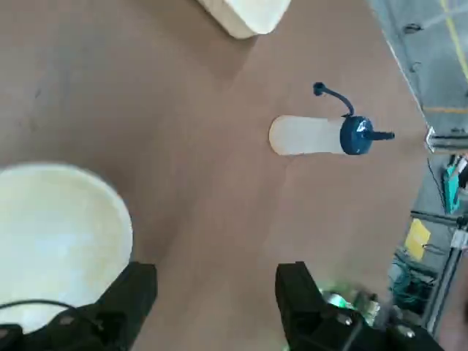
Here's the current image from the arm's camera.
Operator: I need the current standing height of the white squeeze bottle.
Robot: Its top is 17.1 cm up.
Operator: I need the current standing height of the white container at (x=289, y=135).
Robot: It stands 13.6 cm high.
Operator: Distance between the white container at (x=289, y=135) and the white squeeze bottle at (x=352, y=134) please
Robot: I'd say 11.1 cm.
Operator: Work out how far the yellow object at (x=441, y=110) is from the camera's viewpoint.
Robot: 252.2 cm, roughly.
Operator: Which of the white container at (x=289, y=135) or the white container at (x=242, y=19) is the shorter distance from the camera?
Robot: The nearer one is the white container at (x=242, y=19).
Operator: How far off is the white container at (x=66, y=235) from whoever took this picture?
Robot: Around 33.1 cm.
